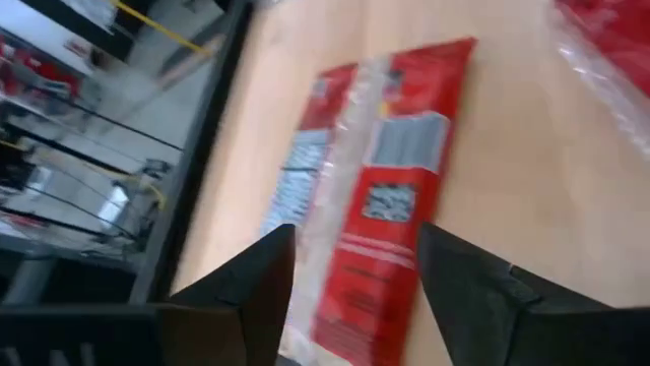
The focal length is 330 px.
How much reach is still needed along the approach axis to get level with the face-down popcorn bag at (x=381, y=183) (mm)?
52 mm

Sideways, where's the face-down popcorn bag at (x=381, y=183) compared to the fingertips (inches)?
Right: 0.6 in

